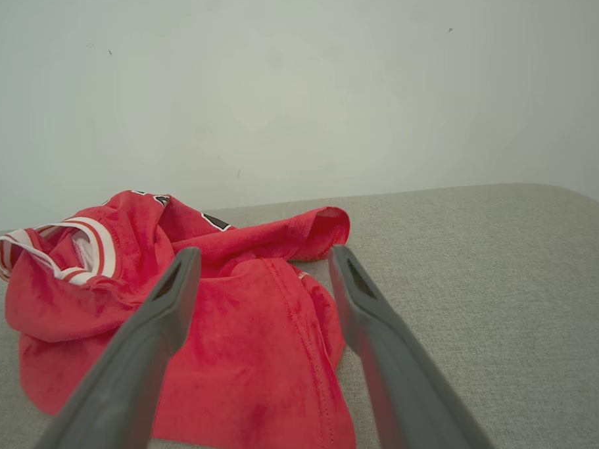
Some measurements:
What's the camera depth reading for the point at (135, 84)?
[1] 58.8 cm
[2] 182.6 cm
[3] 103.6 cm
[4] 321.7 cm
[1] 58.8 cm
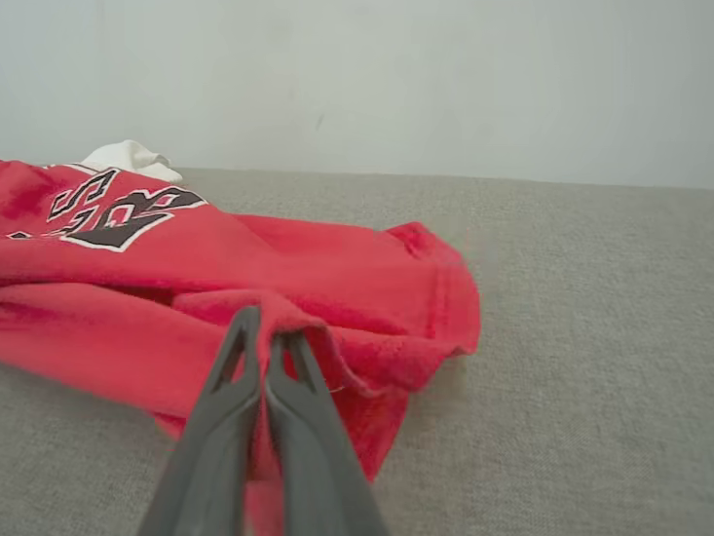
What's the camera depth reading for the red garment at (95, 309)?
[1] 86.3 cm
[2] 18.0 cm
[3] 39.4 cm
[2] 18.0 cm
